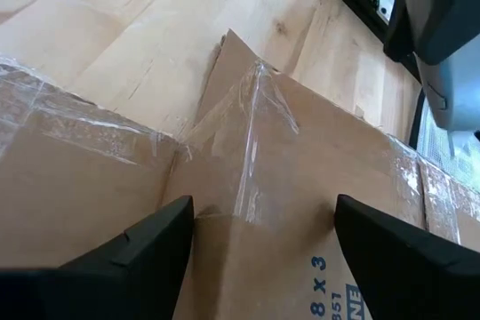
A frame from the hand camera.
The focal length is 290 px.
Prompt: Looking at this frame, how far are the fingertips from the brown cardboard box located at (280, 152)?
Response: 0.022 meters

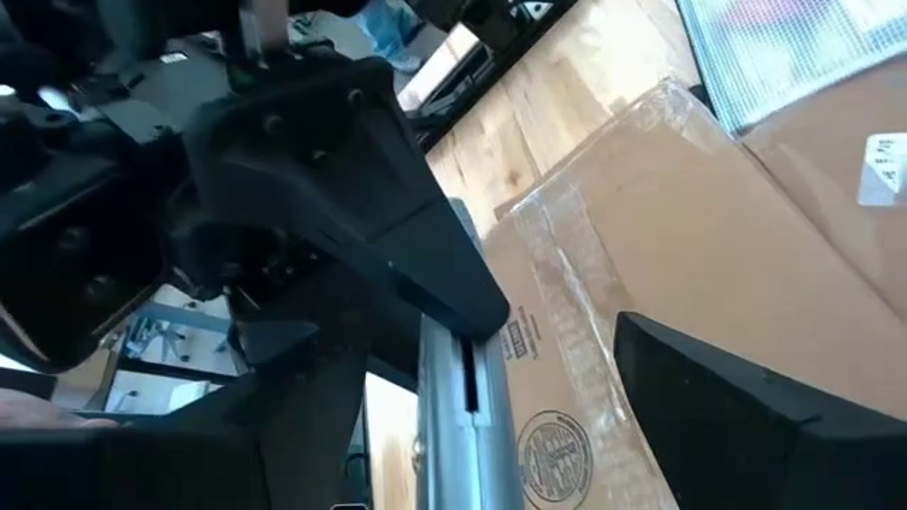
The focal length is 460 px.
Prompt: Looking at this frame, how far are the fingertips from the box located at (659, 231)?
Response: 0.161 meters

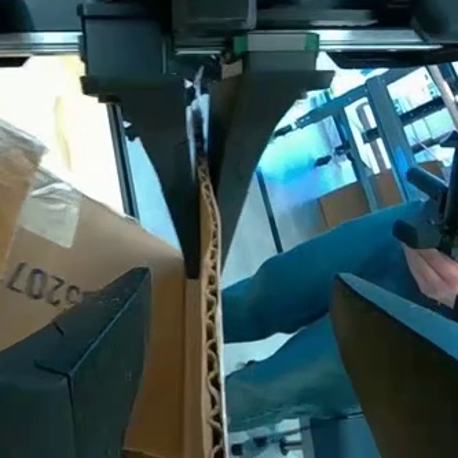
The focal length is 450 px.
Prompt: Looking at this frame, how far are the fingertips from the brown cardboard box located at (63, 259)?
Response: 0.105 meters

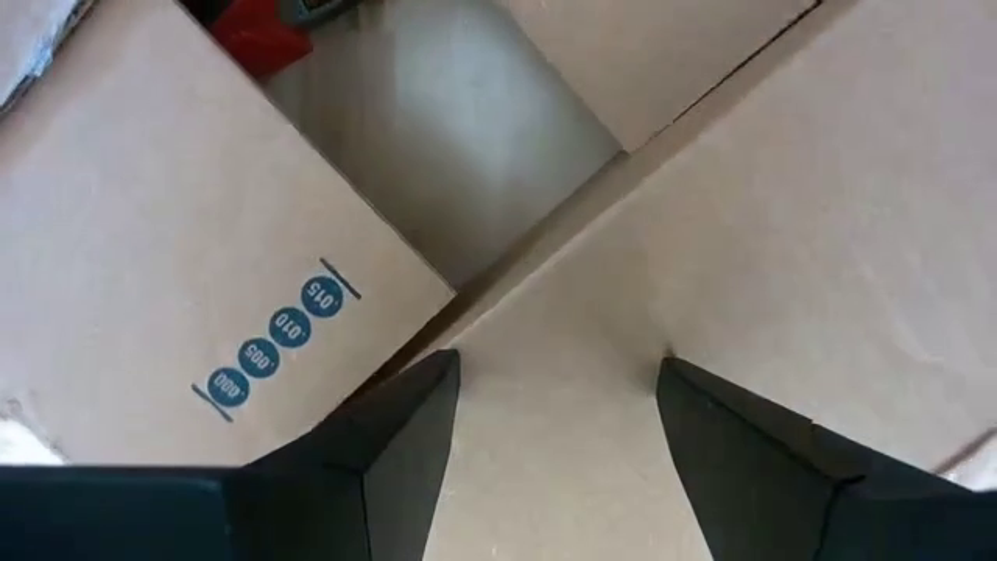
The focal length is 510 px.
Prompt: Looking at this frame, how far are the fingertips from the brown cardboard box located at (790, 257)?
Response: 0.054 meters

